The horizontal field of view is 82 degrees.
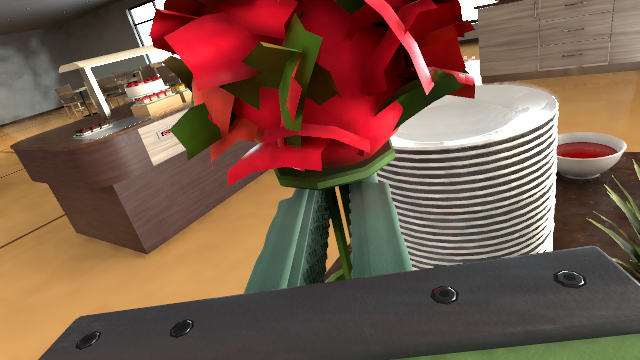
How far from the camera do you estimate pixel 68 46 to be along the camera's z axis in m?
15.118

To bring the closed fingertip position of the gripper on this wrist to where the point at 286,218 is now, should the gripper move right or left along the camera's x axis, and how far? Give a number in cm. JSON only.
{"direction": "left", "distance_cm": 2.2}

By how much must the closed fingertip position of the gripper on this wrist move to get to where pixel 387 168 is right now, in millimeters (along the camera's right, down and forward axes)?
(65, -14, 223)

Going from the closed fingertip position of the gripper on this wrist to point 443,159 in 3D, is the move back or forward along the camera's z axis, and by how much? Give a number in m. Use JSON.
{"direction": "forward", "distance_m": 0.195}

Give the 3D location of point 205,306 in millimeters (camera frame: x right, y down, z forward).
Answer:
(-24, 27, 77)

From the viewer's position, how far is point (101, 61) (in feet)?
8.410

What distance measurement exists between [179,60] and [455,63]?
0.318ft

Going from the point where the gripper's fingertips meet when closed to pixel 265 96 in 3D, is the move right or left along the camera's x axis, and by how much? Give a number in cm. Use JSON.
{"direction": "left", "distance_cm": 2.7}

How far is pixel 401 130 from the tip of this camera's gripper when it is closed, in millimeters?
297

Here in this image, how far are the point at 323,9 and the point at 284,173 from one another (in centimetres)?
6.5

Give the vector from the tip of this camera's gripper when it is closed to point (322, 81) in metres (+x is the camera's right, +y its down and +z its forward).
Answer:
(-0.009, -0.030, -0.080)

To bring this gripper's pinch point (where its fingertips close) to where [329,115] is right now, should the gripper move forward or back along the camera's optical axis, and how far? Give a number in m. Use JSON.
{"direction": "back", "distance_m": 0.068}

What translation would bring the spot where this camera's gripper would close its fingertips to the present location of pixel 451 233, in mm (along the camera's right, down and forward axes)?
(137, 58, 225)

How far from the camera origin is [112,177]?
7.217 ft

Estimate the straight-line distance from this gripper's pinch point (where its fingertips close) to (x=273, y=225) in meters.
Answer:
0.064

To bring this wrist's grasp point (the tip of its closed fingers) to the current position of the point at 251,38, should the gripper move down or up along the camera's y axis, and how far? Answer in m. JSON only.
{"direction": "up", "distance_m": 0.043}

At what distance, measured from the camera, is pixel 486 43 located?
13.654ft

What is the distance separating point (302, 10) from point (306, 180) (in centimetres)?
6.0

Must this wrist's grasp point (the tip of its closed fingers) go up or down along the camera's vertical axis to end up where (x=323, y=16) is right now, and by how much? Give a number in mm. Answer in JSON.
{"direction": "up", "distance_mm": 51}

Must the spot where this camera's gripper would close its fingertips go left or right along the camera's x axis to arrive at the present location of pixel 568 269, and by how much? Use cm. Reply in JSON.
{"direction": "right", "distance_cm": 3.4}
